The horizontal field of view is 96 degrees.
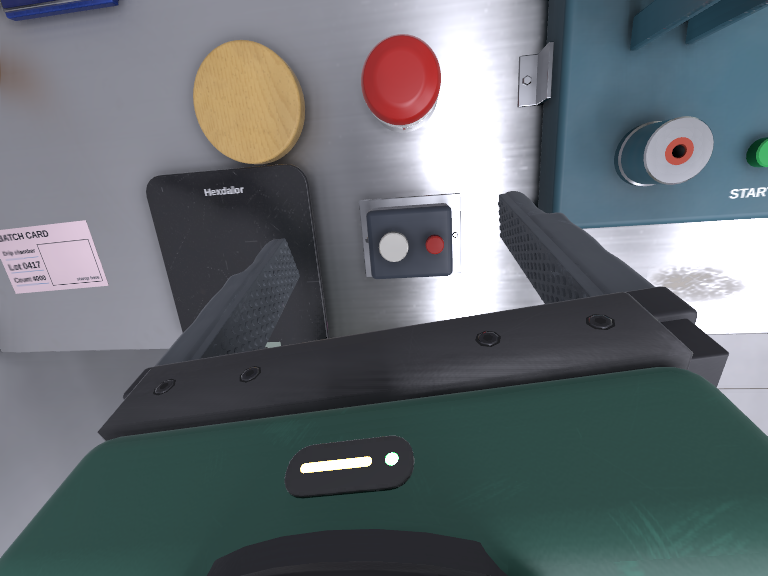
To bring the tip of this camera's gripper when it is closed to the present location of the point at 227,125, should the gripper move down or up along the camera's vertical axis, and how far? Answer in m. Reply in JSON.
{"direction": "up", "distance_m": 0.122}

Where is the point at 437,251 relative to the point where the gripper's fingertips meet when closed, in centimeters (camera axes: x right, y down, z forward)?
(4.2, -0.5, 11.7)

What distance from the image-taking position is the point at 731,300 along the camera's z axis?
1.125 feet

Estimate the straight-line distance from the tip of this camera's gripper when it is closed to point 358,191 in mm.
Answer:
180

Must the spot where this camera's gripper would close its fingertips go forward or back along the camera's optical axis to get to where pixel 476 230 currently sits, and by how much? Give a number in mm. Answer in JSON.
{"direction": "forward", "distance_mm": 163}

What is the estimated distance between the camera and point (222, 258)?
1.192ft

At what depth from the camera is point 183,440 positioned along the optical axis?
62 millimetres

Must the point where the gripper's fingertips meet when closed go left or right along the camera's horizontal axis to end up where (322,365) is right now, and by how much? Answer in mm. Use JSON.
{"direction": "left", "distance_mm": 17}

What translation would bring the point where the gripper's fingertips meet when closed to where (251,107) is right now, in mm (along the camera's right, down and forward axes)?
(-122, -135, 126)

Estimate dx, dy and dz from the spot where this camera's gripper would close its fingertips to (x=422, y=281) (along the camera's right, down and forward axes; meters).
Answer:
(0.037, 0.020, 0.184)

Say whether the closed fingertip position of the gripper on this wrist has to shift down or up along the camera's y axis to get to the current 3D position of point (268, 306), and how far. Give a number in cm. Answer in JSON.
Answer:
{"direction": "down", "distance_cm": 3.5}

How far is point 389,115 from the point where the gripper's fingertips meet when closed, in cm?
13.8

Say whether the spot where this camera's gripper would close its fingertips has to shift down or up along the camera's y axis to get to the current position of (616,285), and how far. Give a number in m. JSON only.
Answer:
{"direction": "down", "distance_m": 0.026}

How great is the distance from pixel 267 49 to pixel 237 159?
3.76 inches

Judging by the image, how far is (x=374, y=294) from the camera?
0.378 m

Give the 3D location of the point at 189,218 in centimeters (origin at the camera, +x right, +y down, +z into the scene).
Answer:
(-19.8, -7.1, 35.4)

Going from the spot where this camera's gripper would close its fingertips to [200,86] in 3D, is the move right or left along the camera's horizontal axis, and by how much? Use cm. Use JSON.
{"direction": "left", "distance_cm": 16.7}

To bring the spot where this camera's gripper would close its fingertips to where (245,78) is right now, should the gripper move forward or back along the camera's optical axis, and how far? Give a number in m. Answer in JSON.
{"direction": "forward", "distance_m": 0.120}

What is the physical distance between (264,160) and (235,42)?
96 mm

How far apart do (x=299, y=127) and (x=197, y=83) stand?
9.6 centimetres
